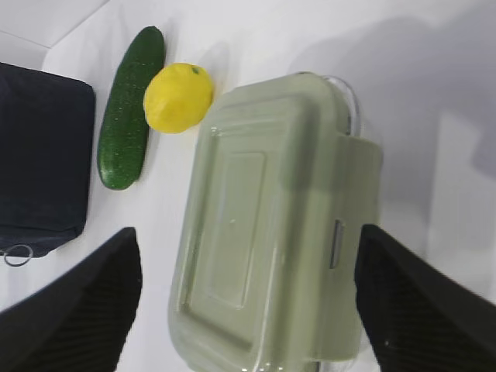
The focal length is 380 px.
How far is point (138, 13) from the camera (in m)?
0.49
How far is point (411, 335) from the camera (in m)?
0.09
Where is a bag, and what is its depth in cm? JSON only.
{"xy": [39, 163], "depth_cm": 44.8}
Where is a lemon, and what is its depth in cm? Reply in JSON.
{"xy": [179, 96], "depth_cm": 28.8}
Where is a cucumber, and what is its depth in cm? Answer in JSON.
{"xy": [130, 119], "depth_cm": 37.0}
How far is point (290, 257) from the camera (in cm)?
14.3
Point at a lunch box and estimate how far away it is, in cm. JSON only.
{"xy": [271, 194], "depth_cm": 15.6}
